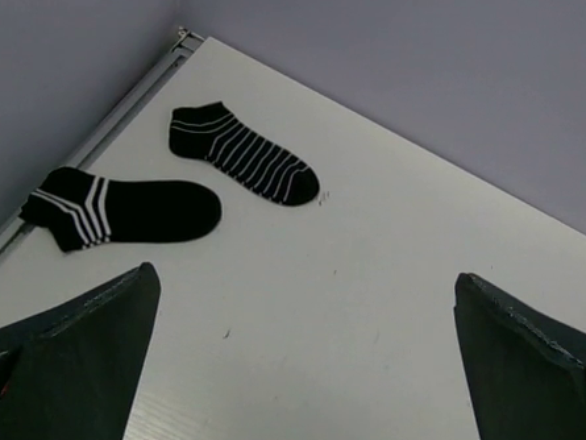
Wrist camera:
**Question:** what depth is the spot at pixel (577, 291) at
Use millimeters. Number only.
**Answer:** 686

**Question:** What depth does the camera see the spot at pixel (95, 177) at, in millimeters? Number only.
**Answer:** 571

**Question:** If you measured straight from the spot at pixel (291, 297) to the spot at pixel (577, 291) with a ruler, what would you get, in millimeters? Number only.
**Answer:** 413

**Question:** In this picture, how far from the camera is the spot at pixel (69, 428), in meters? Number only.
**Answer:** 0.102

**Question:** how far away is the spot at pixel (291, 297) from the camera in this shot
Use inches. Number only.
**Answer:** 22.3

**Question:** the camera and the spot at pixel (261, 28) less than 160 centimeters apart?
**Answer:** Yes

